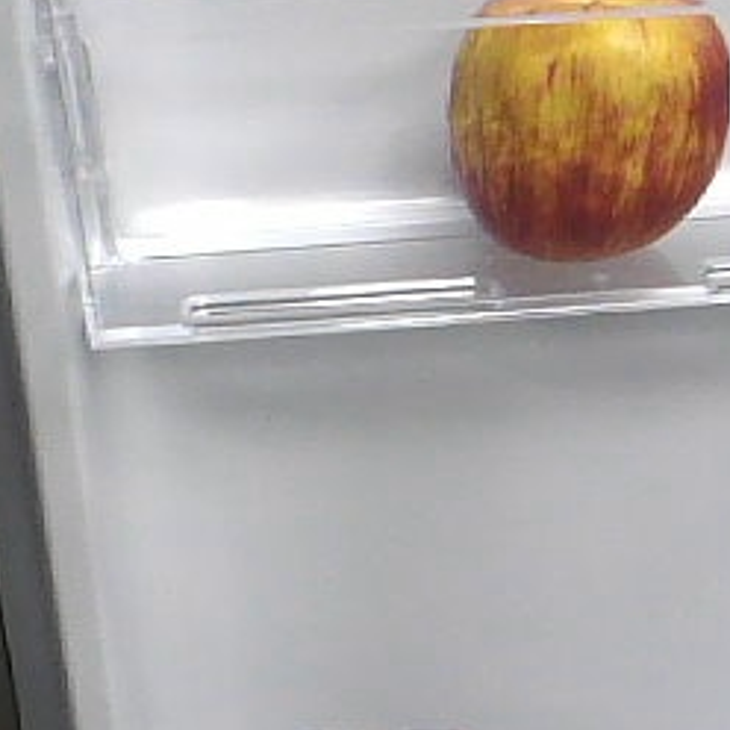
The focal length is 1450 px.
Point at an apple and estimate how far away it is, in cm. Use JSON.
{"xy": [590, 125], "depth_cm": 35.0}
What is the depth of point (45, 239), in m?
0.39
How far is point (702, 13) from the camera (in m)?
0.36
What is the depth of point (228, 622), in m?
0.49
